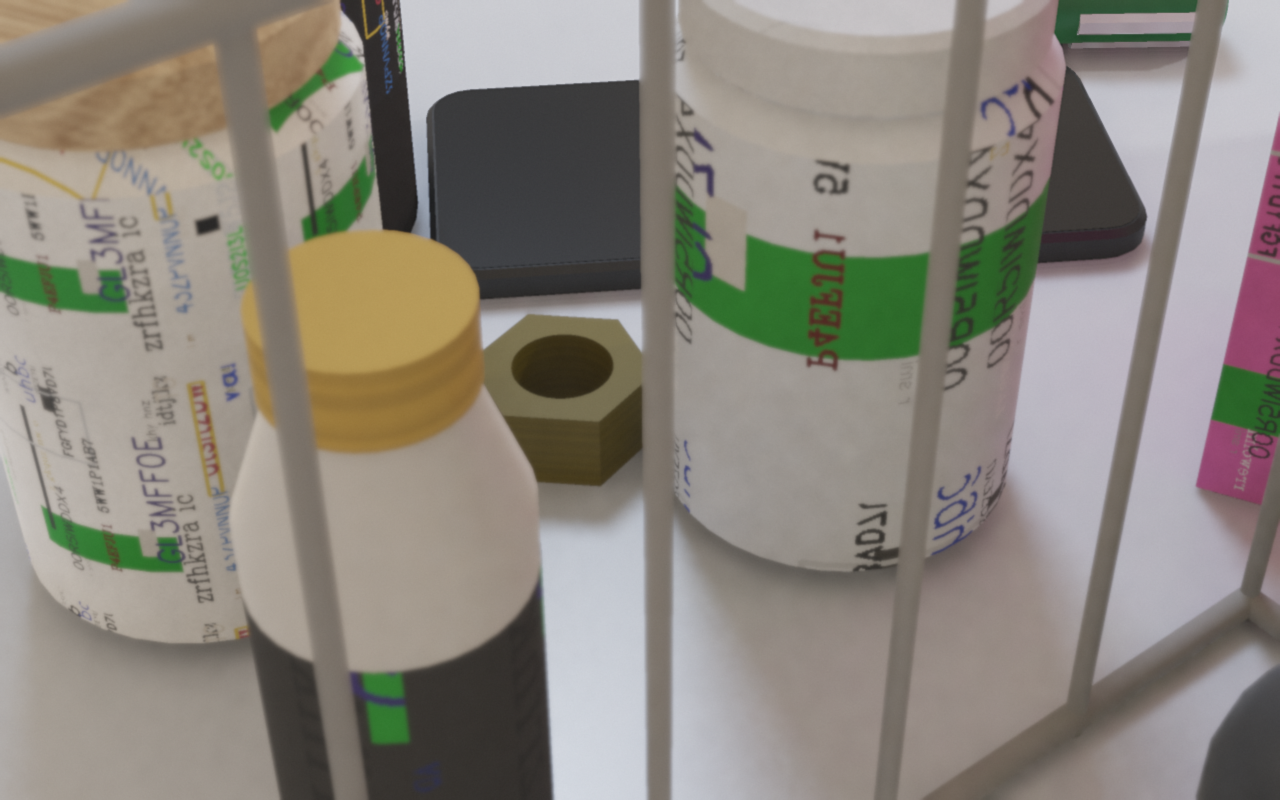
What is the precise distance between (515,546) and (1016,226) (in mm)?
113

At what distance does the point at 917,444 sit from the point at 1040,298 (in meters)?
0.184

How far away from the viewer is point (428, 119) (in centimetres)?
49.2

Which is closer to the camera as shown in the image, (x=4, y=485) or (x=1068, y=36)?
(x=4, y=485)

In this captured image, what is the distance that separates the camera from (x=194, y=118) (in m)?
0.301

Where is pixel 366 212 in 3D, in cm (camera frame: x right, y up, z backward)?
(-4.5, 3.1, -33.8)

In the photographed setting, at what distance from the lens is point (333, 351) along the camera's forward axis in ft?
0.825

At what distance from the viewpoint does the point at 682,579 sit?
382 mm

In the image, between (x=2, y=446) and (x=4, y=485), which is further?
(x=4, y=485)

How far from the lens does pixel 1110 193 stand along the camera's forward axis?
46.4 centimetres

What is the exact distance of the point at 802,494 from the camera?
0.365 meters

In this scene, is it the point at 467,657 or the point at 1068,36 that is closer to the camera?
the point at 467,657

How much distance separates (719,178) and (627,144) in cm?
15.1

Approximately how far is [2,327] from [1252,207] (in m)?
0.286

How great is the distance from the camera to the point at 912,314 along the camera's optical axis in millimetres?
338

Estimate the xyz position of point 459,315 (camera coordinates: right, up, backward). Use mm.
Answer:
(-23, 11, -257)

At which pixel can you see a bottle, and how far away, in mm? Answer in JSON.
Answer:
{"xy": [399, 535], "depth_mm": 263}

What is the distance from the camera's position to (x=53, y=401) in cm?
33.1
